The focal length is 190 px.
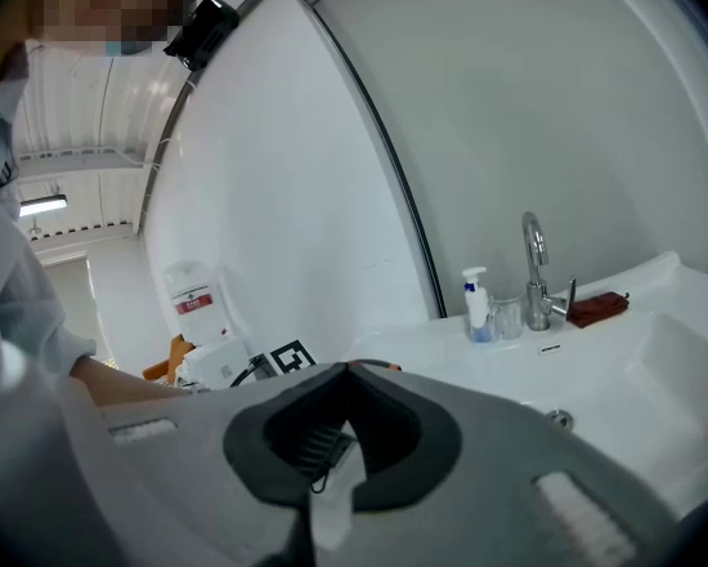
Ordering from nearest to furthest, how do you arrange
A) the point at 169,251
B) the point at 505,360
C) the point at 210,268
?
the point at 505,360, the point at 210,268, the point at 169,251

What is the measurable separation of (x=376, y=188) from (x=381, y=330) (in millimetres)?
424

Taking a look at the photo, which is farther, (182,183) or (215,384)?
(182,183)

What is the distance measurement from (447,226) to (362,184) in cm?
30.2

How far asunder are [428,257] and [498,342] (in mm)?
349

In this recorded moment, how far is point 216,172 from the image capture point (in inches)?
32.41

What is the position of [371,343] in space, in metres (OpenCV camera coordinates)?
(0.055, 0.188, 0.599)

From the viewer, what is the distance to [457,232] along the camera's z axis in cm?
57.5

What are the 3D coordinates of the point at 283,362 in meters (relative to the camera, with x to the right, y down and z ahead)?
(-0.094, 0.108, 0.245)

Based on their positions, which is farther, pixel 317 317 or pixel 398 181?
pixel 317 317

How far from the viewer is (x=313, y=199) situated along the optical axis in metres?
0.601

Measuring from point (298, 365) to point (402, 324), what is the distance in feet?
1.293

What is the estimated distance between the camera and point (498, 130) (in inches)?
16.69

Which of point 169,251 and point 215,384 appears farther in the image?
point 169,251

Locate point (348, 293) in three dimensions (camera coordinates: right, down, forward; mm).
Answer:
(-19, 32, 635)

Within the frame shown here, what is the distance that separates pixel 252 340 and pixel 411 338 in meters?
0.889

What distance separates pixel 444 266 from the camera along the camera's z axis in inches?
24.46

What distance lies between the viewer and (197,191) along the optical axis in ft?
3.159

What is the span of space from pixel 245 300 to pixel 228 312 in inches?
9.89

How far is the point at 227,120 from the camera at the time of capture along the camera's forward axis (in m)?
0.702

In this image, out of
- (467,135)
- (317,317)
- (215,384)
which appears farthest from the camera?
(215,384)

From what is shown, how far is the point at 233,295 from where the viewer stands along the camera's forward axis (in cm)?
99.0

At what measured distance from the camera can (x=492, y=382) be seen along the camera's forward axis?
1.171ft
